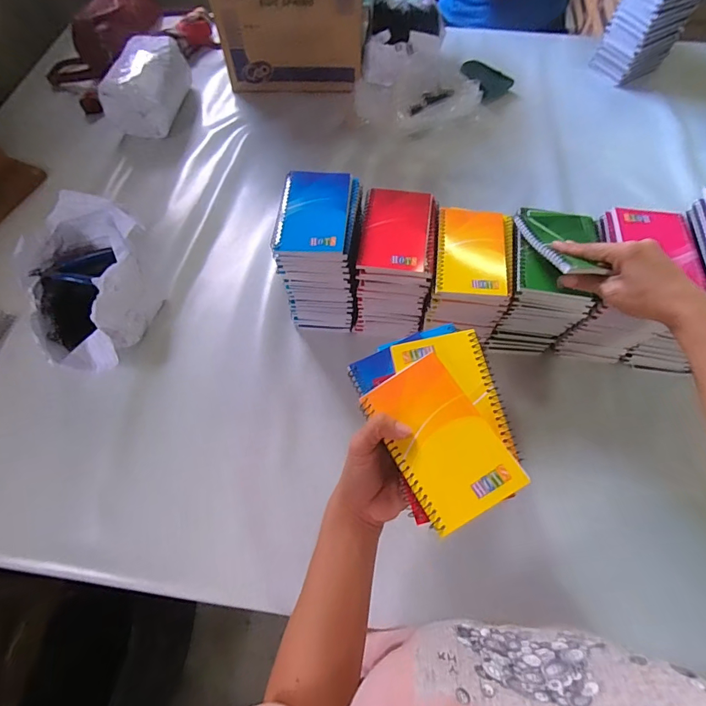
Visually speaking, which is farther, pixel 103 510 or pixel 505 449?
pixel 103 510

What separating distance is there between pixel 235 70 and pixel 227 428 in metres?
0.73

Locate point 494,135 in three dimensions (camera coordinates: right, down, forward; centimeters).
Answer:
(27.7, -42.6, 78.3)

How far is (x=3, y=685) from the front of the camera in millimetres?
874

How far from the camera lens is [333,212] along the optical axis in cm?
47.8

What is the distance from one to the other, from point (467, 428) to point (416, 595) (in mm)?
258

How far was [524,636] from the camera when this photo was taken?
27.9cm

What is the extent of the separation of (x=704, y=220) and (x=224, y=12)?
831mm

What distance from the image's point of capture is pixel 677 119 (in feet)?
2.62

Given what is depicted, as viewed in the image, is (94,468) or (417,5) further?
(417,5)

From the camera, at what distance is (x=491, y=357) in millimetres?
570

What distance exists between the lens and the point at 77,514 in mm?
514

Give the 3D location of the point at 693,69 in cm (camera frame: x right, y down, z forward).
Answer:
(73.1, -60.9, 85.9)

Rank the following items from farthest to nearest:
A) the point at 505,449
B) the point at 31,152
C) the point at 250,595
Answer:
the point at 31,152, the point at 250,595, the point at 505,449

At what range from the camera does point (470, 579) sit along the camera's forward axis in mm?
481

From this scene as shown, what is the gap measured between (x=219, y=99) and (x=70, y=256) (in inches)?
18.81

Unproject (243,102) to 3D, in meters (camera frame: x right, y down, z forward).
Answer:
(-0.232, -0.531, 0.842)

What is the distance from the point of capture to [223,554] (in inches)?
19.33

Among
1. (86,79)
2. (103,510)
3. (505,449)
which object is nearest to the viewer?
(505,449)

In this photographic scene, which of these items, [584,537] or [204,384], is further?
[204,384]

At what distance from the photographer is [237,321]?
24.41 inches

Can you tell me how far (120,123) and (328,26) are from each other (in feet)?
1.43

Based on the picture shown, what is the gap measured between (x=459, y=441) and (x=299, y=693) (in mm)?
225
